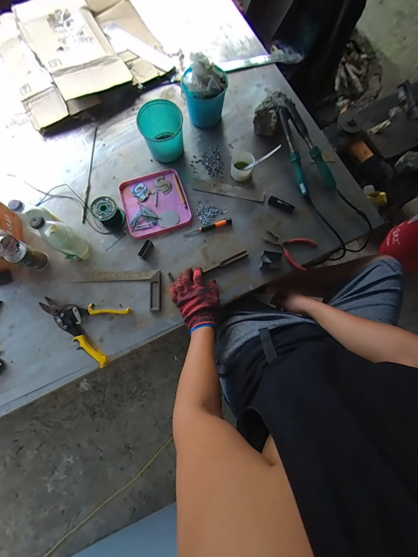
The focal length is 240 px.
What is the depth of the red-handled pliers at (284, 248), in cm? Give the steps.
Edge pixels: (267, 231), (305, 270)
Real size across the view ~ 15.7 cm
Apparent size = sqrt((305 - 267)**2 + (270 - 231)**2) = 54 px
Depth = focal length * real size / apparent size = 240 * 15.7 / 54 = 69.8 cm
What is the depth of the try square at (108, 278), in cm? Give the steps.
Edge pixels: (72, 281), (161, 282)
Real size across the view ~ 24.3 cm
Apparent size = sqrt((161 - 72)**2 + (282 - 281)**2) = 89 px
Depth = focal length * real size / apparent size = 240 * 24.3 / 89 = 65.5 cm
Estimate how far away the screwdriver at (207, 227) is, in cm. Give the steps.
Edge pixels: (183, 234), (231, 220)
Real size across the view ~ 14.6 cm
Apparent size = sqrt((231 - 183)**2 + (234 - 220)**2) = 50 px
Depth = focal length * real size / apparent size = 240 * 14.6 / 50 = 70.1 cm
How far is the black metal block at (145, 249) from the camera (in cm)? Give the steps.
Edge pixels: (152, 241), (140, 259)
Real size across the view ~ 5.7 cm
Apparent size = sqrt((152 - 140)**2 + (259 - 241)**2) = 22 px
Depth = focal length * real size / apparent size = 240 * 5.7 / 22 = 62.2 cm
